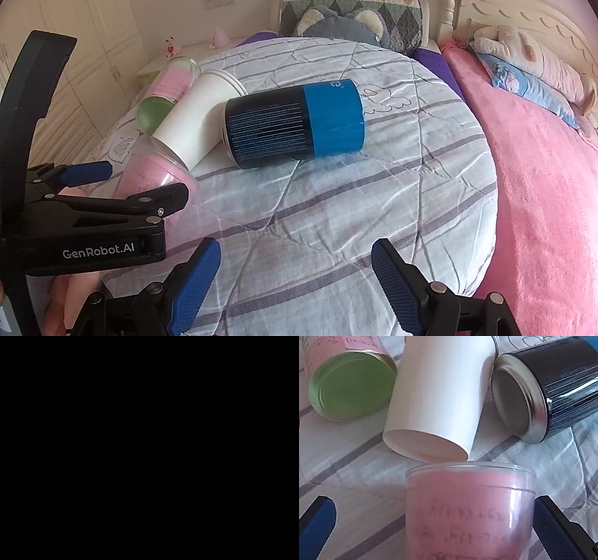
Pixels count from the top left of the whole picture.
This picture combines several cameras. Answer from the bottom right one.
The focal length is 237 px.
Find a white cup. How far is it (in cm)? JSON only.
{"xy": [441, 381], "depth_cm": 12.9}
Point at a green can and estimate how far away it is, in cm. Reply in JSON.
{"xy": [345, 362], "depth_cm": 13.8}
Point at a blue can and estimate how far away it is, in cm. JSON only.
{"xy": [567, 389], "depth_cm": 12.4}
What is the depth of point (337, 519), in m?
0.139
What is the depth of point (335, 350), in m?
0.134
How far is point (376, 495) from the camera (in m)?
0.147
